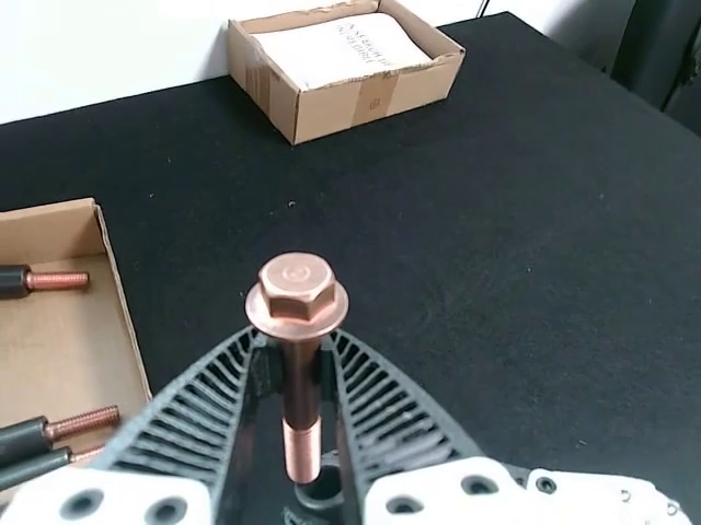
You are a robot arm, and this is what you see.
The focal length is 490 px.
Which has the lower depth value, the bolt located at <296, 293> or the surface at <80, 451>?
bolt located at <296, 293>
